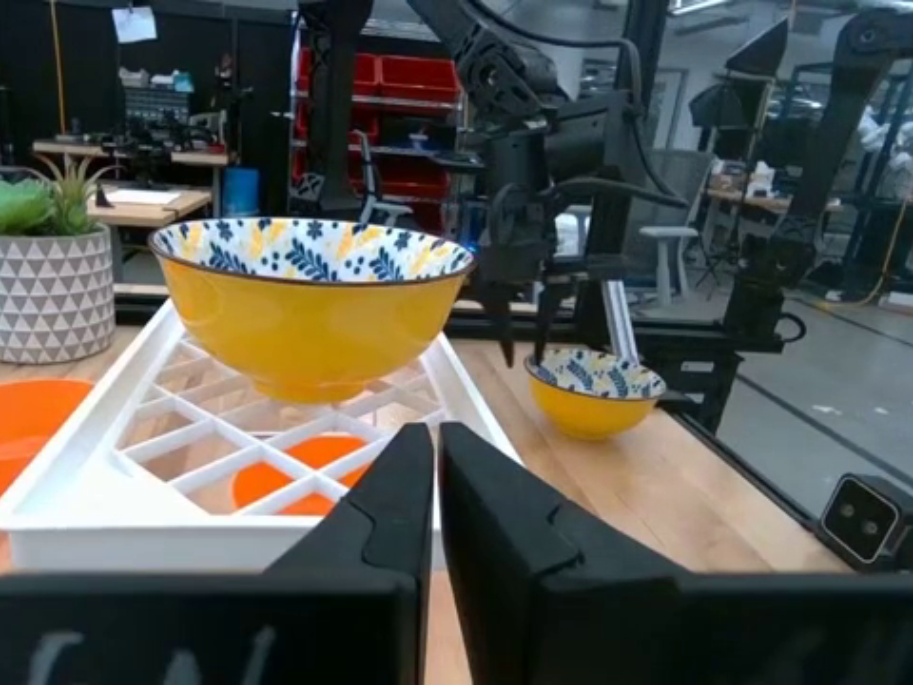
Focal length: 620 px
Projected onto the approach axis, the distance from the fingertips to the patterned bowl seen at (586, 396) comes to 364 mm.
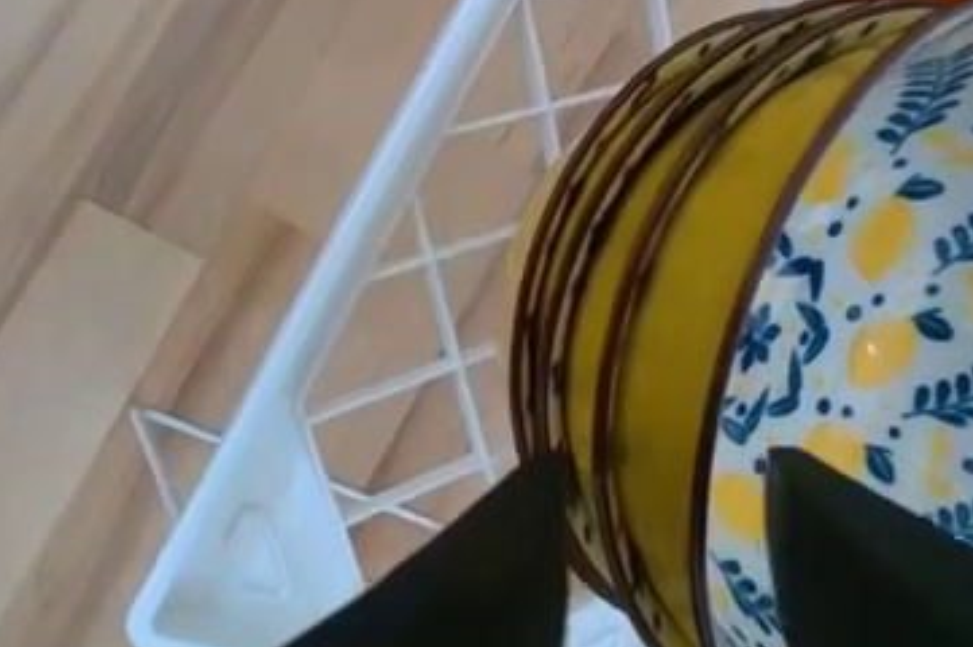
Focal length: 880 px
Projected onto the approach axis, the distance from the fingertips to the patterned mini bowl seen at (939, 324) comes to 77 mm.
